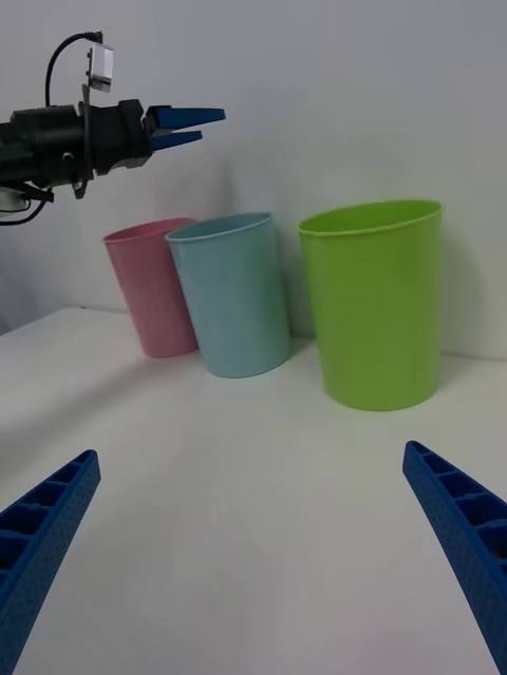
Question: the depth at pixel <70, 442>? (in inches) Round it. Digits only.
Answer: 21

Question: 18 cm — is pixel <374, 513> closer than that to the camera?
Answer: no

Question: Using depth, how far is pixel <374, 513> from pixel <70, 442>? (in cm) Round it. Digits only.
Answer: 39

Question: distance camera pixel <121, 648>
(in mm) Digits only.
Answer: 311

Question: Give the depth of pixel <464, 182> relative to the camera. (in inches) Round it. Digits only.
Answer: 18

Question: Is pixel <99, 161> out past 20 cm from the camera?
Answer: yes

